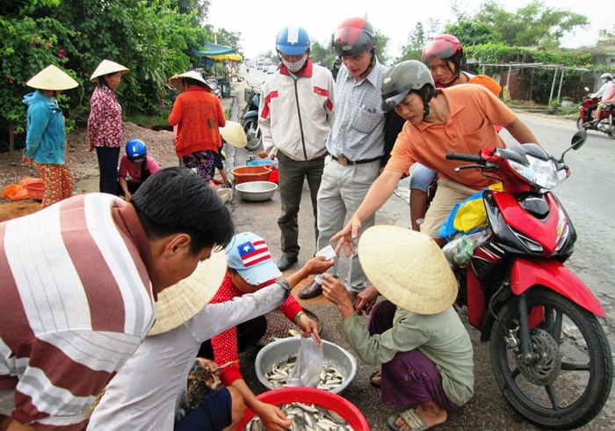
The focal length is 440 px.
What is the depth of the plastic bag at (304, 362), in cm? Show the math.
Endpoints: (313, 337), (297, 386)
Actual size ≈ 31.0 cm
Size in pixels = √((313 - 297)² + (386 - 337)²) = 52 px
Depth = focal length · actual size / size in pixels = 440 · 31.0 / 52 = 262.3 cm
